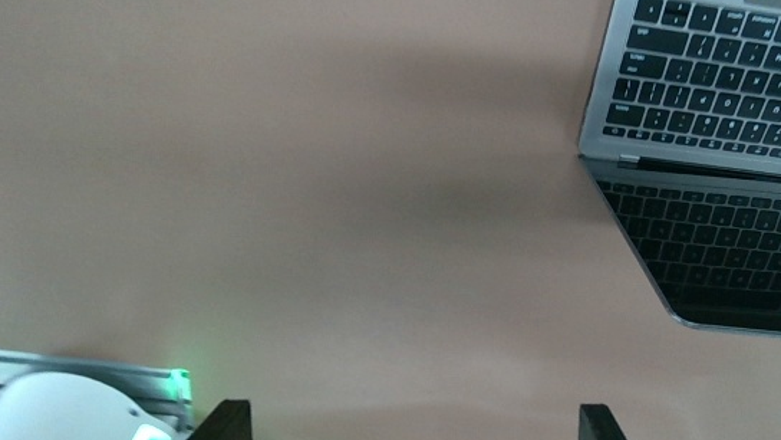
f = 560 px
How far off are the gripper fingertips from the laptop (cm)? 36.3 centimeters
